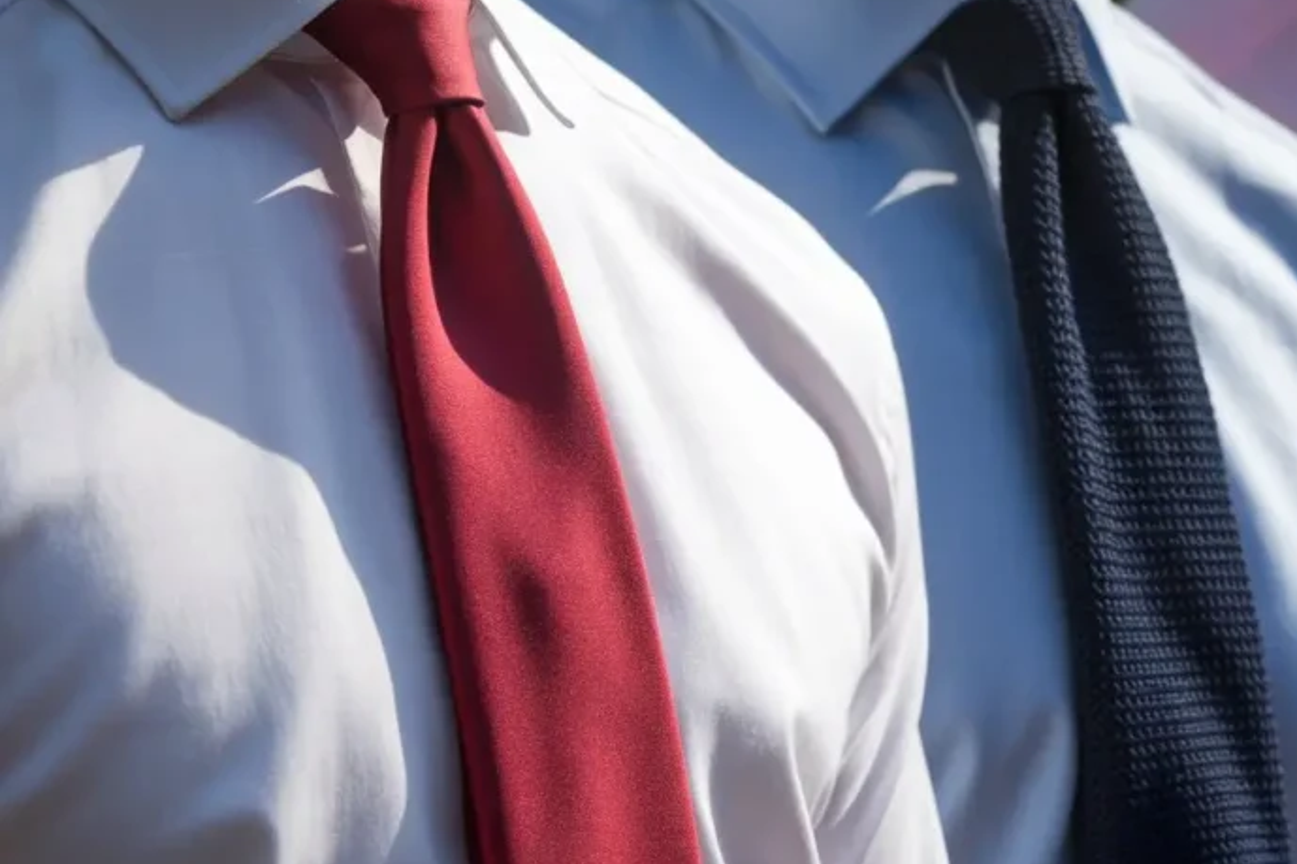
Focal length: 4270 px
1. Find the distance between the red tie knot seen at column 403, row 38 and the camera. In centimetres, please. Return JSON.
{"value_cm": 123.6}
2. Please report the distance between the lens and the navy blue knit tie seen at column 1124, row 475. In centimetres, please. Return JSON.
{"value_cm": 143.7}
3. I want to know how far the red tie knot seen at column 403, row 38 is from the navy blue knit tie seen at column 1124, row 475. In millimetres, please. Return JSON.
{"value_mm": 324}
